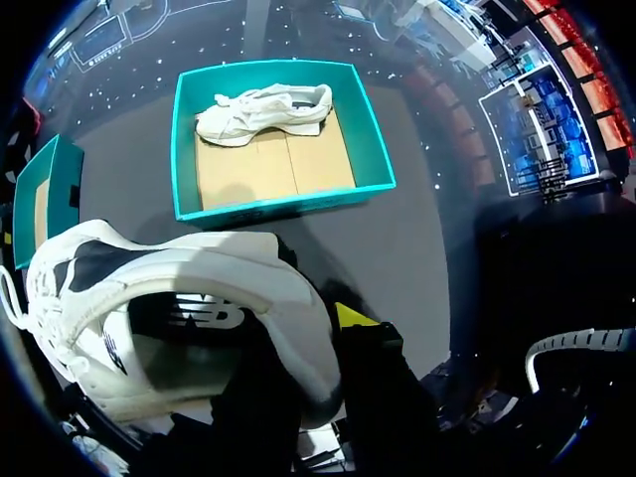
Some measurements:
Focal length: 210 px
[request] Need the farther of the spot at pixel x=494, y=188 and the spot at pixel x=152, y=242 from the camera.
[reply] The spot at pixel x=494, y=188
[request] How far from the camera would you say the spot at pixel x=322, y=98 is? No need to be exact. Don't use digits.
[reply] Thirty-six centimetres
[request] am i right that the spot at pixel x=188, y=129 is further from camera than the spot at pixel x=270, y=58
[reply] No
[request] is the camera less than 19 centimetres away from the spot at pixel x=358, y=163
[reply] No
[request] Can you tell if the spot at pixel x=208, y=140 is more than 21 centimetres away from the camera?
[reply] Yes
[request] how far the spot at pixel x=208, y=140 from the spot at pixel x=152, y=242
No need to be exact. Don't use digits.
[reply] Twenty-six centimetres
